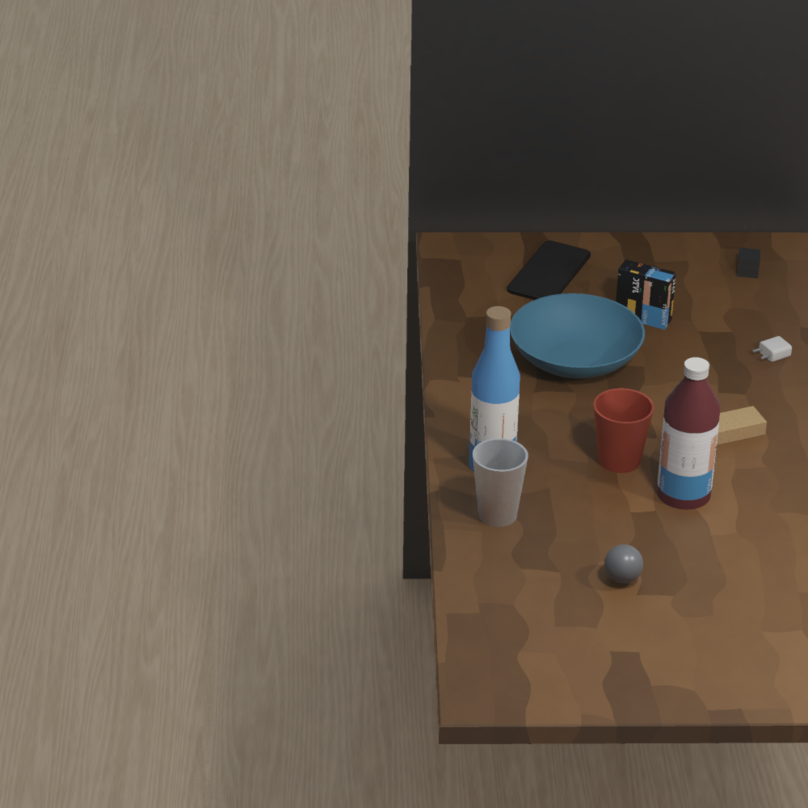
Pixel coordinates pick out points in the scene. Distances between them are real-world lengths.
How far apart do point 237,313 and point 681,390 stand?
186.4 centimetres

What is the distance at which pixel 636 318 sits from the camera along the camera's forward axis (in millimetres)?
3240

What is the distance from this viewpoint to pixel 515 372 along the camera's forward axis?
2947 millimetres

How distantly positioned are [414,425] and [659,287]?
647 mm

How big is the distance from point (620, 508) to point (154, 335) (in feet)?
5.835

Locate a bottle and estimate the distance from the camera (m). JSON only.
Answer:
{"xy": [689, 439], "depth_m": 2.908}

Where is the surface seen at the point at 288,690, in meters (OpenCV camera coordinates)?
(-0.183, 0.452, 3.739)

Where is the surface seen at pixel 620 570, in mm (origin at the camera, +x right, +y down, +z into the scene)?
(258, 198, 2820)

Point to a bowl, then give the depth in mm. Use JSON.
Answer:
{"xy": [577, 334], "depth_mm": 3280}

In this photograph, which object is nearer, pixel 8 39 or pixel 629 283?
pixel 629 283

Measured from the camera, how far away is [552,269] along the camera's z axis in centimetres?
341.5

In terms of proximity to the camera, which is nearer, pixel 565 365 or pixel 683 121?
pixel 565 365

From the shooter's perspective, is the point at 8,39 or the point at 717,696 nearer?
the point at 717,696

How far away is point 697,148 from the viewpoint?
11.502 feet

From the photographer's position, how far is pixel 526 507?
2.969 m

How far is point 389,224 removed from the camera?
16.116 feet

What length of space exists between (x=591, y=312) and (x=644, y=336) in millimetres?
112

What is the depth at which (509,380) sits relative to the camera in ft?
9.650

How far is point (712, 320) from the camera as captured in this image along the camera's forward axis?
3.326m
